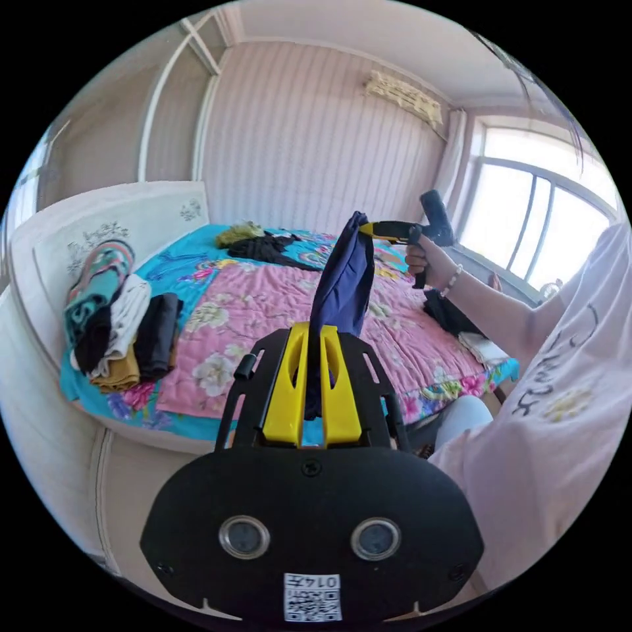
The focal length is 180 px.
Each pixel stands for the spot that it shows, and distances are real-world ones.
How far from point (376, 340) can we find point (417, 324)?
33.7 cm

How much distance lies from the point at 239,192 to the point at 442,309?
91.19 inches

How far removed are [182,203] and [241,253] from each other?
87.7 centimetres

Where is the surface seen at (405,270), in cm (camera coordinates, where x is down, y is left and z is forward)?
(-50.6, -84.9, 167.3)

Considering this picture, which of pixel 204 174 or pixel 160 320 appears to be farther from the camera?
pixel 204 174

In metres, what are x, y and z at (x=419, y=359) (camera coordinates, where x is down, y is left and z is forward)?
(0.152, -0.403, 0.675)

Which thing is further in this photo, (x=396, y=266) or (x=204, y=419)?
(x=396, y=266)

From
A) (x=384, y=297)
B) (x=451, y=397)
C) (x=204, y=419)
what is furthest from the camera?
(x=384, y=297)

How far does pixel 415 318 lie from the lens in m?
0.948

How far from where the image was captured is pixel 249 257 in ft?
3.804

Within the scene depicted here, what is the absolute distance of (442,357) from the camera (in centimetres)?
71.1

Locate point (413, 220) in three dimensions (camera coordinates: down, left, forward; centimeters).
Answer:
(-150.1, -138.4, 227.7)

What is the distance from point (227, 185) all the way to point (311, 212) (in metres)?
1.079

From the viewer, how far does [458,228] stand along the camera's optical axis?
1.952 metres

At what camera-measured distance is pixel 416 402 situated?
0.564 meters

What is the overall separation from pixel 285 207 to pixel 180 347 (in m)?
2.090

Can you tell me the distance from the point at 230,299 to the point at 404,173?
8.776 ft

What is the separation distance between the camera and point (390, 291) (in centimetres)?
112.9

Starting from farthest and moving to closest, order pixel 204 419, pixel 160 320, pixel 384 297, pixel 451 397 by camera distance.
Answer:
pixel 384 297
pixel 451 397
pixel 160 320
pixel 204 419

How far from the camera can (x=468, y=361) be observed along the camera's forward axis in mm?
723

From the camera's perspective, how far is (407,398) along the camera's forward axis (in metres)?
0.552

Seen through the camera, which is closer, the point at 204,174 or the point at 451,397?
the point at 451,397

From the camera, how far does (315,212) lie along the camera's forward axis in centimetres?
208.9
